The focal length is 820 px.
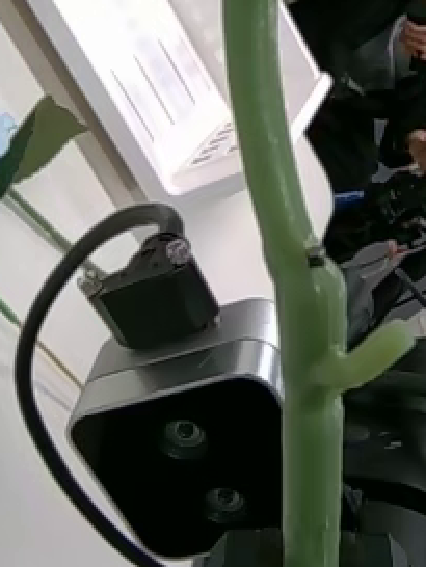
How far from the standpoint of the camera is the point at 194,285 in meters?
0.159

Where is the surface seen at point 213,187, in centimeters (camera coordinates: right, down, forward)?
(0.0, -7.8, 66.2)

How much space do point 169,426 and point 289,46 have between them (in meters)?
0.725

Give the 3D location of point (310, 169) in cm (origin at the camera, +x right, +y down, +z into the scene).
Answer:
(12.6, -14.8, 104.5)

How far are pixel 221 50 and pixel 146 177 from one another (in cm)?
24.8

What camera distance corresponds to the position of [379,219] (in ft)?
3.917

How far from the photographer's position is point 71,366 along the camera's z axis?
1.880 feet

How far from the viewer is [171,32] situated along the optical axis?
808 millimetres

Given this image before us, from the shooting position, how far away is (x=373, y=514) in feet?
0.652

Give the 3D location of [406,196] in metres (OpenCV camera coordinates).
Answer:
(0.284, -0.128, 1.178)

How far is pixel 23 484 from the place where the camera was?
1.674 feet

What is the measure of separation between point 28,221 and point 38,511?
0.187 meters

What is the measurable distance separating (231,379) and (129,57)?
2.066ft

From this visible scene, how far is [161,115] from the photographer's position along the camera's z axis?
0.749m

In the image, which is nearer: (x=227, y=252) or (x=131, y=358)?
(x=131, y=358)

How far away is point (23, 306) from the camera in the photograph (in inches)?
21.69

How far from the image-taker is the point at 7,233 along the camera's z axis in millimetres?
558

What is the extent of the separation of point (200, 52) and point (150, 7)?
3.06 inches

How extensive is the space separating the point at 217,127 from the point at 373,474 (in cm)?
65.7
